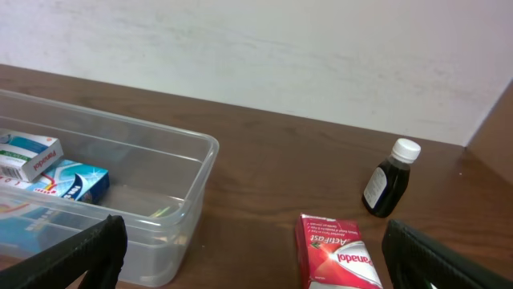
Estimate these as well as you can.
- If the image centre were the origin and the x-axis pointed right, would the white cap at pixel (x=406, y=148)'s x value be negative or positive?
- positive
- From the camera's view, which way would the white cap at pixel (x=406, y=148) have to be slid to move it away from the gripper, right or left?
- right
